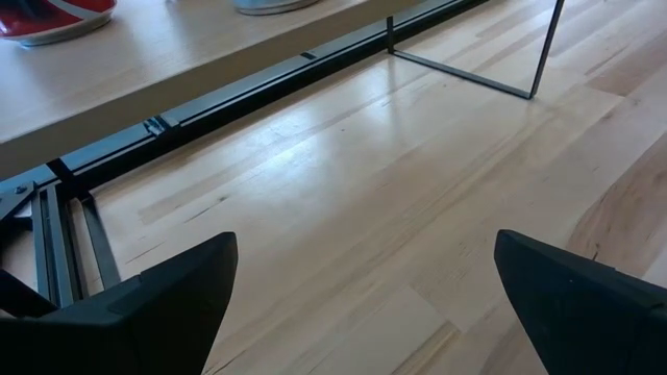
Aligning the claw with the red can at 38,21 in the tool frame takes 6 in left and 3 in up.
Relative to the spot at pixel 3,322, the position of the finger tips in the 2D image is higher.
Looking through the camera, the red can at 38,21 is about 7 in away.
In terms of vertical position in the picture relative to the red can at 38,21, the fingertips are further down.
